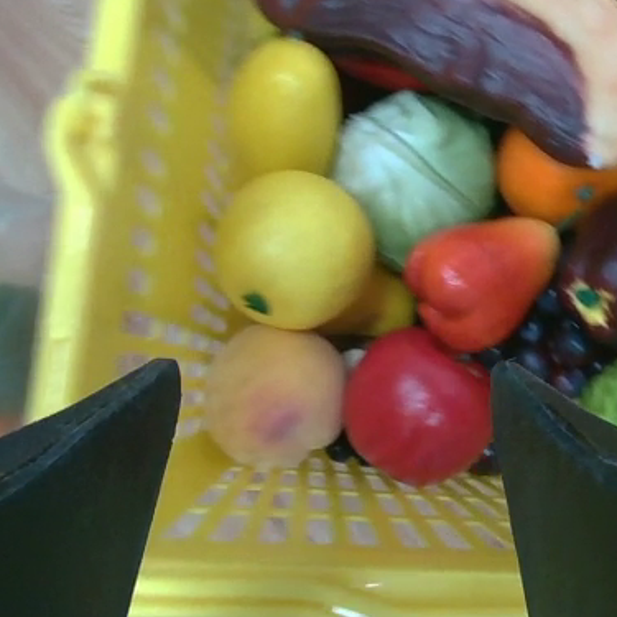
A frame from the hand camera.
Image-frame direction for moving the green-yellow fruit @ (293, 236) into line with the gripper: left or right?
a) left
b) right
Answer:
b) right
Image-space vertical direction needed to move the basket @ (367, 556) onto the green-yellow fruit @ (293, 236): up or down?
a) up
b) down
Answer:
a) up
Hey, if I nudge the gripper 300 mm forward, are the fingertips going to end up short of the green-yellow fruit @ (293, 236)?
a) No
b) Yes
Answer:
a) No
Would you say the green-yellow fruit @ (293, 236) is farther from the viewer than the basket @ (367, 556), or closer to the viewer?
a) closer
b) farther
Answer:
b) farther
